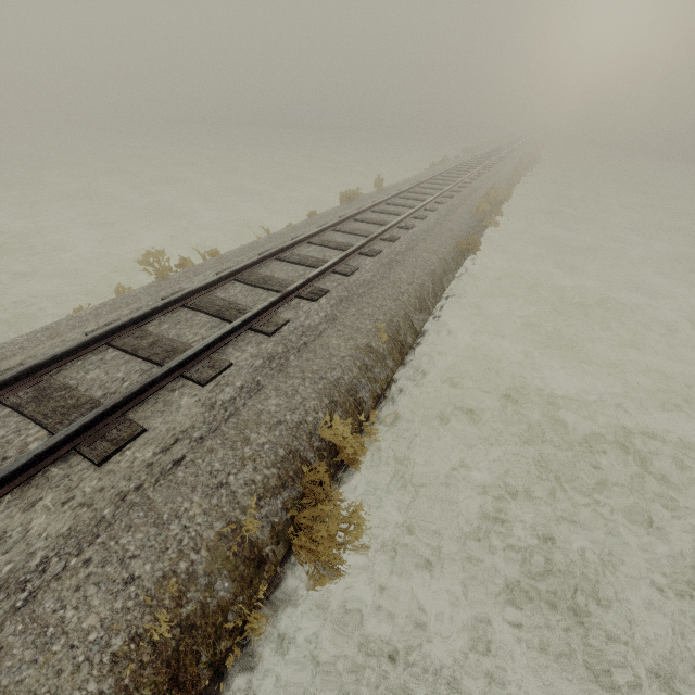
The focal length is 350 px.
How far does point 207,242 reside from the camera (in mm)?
13094

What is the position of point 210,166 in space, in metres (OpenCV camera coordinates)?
(-10.79, -14.20, 27.30)

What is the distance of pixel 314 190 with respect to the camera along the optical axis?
2178 centimetres

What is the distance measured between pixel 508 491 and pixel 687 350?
22.8 feet

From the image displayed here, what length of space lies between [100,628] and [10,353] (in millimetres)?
4699

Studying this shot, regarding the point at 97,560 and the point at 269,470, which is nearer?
the point at 97,560

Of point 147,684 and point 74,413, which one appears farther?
point 74,413

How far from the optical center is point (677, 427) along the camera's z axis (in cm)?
597

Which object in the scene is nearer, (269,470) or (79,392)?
(269,470)

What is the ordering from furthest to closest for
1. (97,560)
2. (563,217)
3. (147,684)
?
1. (563,217)
2. (97,560)
3. (147,684)

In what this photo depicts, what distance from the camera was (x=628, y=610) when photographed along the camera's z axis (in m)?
3.63

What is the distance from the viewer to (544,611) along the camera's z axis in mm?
3586

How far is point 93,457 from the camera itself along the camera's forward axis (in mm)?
3576

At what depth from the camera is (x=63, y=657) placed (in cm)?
245

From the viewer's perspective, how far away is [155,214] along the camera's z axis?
15.8m

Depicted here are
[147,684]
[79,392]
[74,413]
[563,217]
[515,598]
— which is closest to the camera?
[147,684]

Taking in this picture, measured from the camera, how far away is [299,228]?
36.5 ft

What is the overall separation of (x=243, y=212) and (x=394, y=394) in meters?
14.5

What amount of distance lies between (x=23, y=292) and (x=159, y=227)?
647 centimetres
